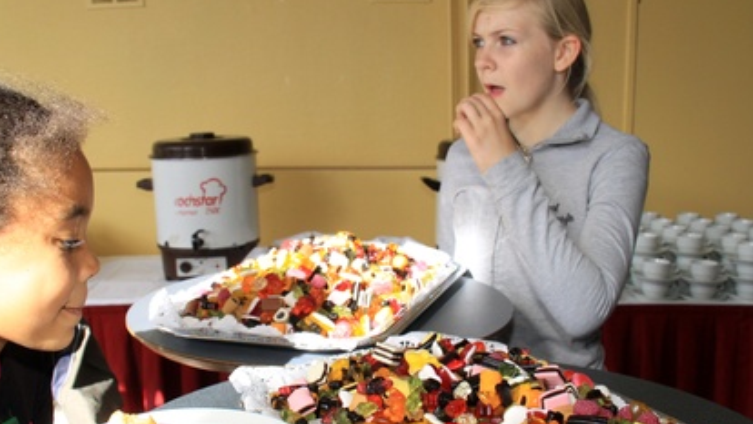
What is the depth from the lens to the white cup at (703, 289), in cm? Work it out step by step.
Edge pixels: (688, 288), (718, 291)
Actual span across the line of sight ~ 9.1 cm
Span in pixels = sqrt((718 - 688)**2 + (291 - 288)**2) = 30 px
Focal length ~ 850 px
Distance = focal length * actual span / span in pixels = 850 * 9.1 / 30 = 257.8 cm
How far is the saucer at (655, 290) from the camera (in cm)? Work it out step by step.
Edge pixels: (639, 289), (674, 291)
Actual span across the line of sight ~ 11.0 cm
Span in pixels = sqrt((674 - 639)**2 + (291 - 289)**2) = 35 px
Distance = focal length * actual span / span in pixels = 850 * 11.0 / 35 = 267.1 cm
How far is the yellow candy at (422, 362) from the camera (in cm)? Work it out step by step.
Edge pixels: (405, 361), (438, 361)
Actual span across the line of sight ~ 4.7 cm
Span in pixels = 438 - 405 = 33 px
Distance = focal length * actual span / span in pixels = 850 * 4.7 / 33 = 121.1 cm
